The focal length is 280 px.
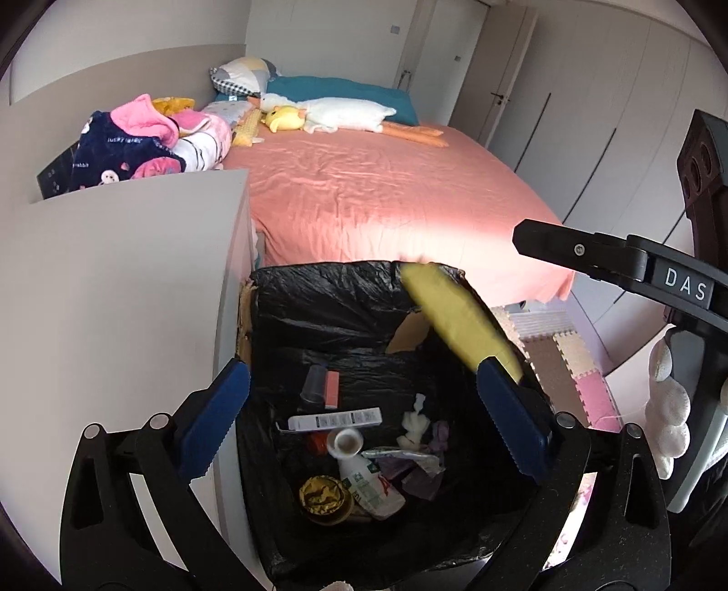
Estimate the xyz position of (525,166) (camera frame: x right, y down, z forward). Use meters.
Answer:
(1.404, -1.087, 2.021)

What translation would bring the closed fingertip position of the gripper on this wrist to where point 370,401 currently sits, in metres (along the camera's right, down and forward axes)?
(0.008, 0.159, 0.332)

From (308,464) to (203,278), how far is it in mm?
323

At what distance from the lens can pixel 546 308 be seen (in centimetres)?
147.5

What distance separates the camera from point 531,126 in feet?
6.084

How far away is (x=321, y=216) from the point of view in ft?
2.602

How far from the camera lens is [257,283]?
34.1 centimetres

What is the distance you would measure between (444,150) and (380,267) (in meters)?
1.370

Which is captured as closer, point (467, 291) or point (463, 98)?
point (467, 291)

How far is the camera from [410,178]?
107.2cm

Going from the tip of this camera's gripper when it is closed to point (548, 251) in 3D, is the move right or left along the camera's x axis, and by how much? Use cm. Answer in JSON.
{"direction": "right", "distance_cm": 8.7}

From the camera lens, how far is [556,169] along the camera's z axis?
1.701 m

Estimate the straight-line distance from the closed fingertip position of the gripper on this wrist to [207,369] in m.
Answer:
0.112

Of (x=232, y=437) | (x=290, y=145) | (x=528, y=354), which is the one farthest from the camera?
(x=528, y=354)

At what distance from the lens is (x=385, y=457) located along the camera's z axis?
386 millimetres

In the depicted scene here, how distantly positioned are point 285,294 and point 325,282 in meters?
0.057

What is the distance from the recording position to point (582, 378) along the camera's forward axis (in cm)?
115.3

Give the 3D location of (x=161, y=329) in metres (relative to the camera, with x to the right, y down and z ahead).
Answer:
(-0.153, 0.030, 0.169)

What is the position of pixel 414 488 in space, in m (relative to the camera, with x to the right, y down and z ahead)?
(0.076, 0.309, 0.353)

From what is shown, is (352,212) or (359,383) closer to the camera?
(359,383)

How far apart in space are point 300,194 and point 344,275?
0.551 meters

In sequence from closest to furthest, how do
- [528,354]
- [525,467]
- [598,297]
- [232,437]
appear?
[525,467]
[232,437]
[528,354]
[598,297]

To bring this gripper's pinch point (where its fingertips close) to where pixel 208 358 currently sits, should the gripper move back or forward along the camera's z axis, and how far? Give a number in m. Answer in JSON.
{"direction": "forward", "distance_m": 0.037}

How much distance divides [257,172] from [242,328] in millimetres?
761

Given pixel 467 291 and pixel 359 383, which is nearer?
pixel 467 291

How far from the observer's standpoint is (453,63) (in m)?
2.993

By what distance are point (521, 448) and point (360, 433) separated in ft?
1.280
